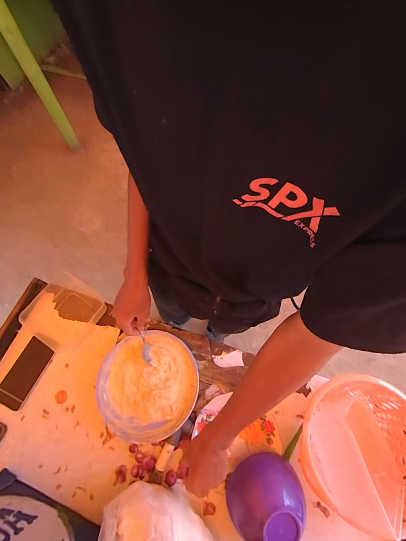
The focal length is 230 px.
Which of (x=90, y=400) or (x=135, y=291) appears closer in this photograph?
(x=135, y=291)

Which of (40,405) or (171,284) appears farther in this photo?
(40,405)

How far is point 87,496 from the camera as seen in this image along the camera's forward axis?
48.9 cm

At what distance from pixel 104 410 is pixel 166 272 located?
34.0cm

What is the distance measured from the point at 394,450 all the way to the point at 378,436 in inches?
1.26

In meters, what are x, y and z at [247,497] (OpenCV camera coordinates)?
(0.081, 0.413, 0.428)

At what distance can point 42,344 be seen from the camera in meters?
0.590

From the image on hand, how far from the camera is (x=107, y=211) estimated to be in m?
1.624

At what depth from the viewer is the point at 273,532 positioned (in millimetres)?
387

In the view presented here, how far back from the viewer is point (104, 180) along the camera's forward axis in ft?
5.894

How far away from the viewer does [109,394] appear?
53.0cm

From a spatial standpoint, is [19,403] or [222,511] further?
[19,403]

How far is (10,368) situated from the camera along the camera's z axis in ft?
1.875

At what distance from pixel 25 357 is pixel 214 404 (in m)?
0.475

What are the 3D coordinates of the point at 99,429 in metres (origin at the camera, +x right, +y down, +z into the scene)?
(-0.233, 0.359, 0.531)

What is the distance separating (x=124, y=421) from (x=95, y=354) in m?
0.176

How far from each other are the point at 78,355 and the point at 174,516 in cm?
38.5

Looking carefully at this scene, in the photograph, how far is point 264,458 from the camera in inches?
19.10

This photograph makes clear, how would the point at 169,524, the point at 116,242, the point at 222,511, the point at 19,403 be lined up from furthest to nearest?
the point at 116,242 > the point at 19,403 > the point at 222,511 > the point at 169,524

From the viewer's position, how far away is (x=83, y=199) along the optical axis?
1.737 meters

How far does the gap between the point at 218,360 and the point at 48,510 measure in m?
0.428

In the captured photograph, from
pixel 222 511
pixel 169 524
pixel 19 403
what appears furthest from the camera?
pixel 19 403

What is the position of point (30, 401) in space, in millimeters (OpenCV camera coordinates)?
(-402, 306, 547)
